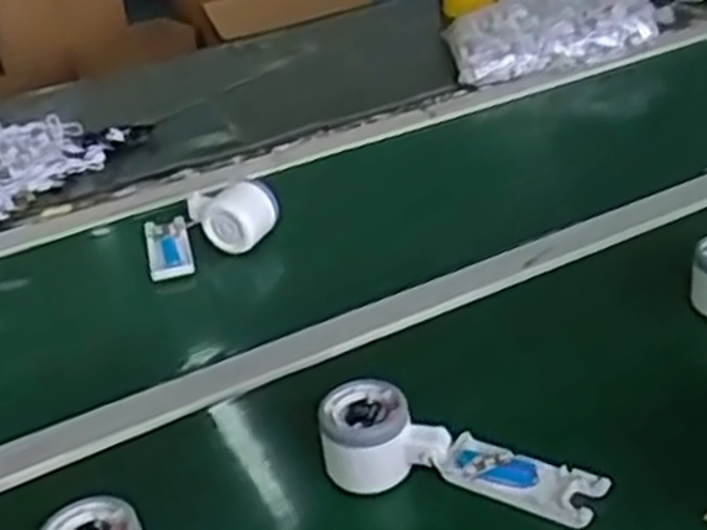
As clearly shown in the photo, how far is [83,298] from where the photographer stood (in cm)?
88.8

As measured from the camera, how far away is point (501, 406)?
91.5 cm

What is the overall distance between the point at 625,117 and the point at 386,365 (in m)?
0.55

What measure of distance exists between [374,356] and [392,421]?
0.33 m

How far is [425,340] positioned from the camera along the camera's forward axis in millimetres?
944

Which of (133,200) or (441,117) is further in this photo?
(441,117)

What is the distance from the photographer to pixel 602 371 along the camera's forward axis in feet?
2.75

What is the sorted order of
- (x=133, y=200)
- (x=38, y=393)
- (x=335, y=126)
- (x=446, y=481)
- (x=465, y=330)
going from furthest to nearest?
(x=335, y=126)
(x=133, y=200)
(x=465, y=330)
(x=38, y=393)
(x=446, y=481)

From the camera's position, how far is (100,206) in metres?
1.05

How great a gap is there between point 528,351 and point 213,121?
0.51 m

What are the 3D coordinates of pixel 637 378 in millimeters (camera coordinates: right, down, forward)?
(238, 96, 812)

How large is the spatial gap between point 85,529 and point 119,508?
21mm

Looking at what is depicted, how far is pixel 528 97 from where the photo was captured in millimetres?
1204

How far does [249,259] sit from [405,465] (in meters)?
0.37

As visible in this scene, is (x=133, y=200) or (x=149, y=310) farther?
(x=133, y=200)

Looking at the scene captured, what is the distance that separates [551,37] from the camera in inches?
47.64

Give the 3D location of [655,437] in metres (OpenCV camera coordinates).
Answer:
(0.253, 0.145, 0.814)

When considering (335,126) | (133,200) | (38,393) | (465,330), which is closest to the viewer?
(38,393)

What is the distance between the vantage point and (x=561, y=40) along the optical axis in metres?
1.21

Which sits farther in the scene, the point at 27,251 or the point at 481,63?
the point at 481,63

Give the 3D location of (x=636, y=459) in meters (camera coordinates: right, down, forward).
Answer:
(0.243, 0.167, 0.835)

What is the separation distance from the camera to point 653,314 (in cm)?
79.1

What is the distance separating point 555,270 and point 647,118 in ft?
1.82
